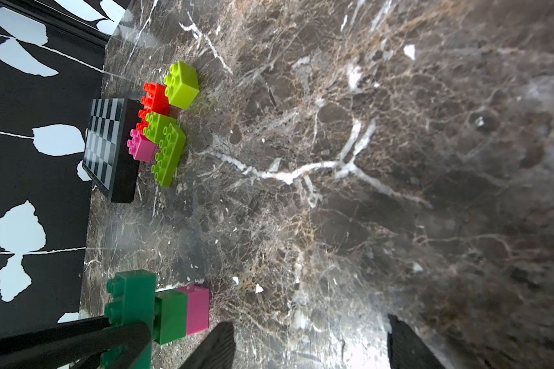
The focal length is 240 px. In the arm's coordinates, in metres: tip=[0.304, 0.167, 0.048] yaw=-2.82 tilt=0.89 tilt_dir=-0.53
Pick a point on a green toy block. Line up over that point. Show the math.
Green toy block: at (181, 91)
Spot straight below the gripper: (357, 308)
Gap right in the picture: about -0.189 m
Gap up in the picture: about 0.174 m
Picture right, in the arm's axes = (cos(yaw), sin(yaw)) = (cos(-2.82), sin(-2.82)) = (-0.949, -0.316)
Picture up, in the arm's axes = (-sin(yaw), cos(yaw)) = (0.316, -0.949)
Move = gap right * picture right + gap up * picture up = -0.189 * (-0.949, -0.316) + 0.174 * (0.316, -0.949) = (0.234, -0.105) m
Target = tip + move = (0.304, 0.167) + (0.234, -0.105) = (0.538, 0.062) m
Length of the move = sqrt(0.234^2 + (-0.105)^2) = 0.256 m
Lined up already (within 0.02 m)? 0.256 >= 0.02, so no
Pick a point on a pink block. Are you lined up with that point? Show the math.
Pink block: at (198, 293)
Spot straight below the gripper: (357, 308)
Gap right in the picture: about -0.145 m
Gap up in the picture: about -0.012 m (measured in the arm's xy plane; from this camera angle, the point appears above the landing spot)
Picture right, in the arm's axes = (cos(yaw), sin(yaw)) = (cos(-2.82), sin(-2.82)) = (-0.949, -0.316)
Picture up, in the arm's axes = (-sin(yaw), cos(yaw)) = (0.316, -0.949)
Move = gap right * picture right + gap up * picture up = -0.145 * (-0.949, -0.316) + (-0.012) * (0.316, -0.949) = (0.134, 0.057) m
Target = tip + move = (0.304, 0.167) + (0.134, 0.057) = (0.438, 0.224) m
Length of the move = sqrt(0.134^2 + 0.057^2) = 0.146 m
Lined up (within 0.02 m)? 0.146 >= 0.02, so no
